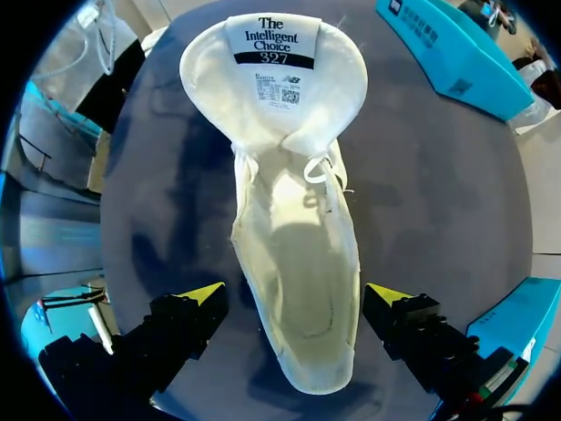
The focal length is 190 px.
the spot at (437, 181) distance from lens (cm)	19.2
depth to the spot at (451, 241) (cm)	18.0
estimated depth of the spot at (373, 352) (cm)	17.5
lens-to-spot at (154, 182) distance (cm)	23.7
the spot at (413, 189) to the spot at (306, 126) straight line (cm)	17.7
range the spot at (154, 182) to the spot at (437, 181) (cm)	39.9
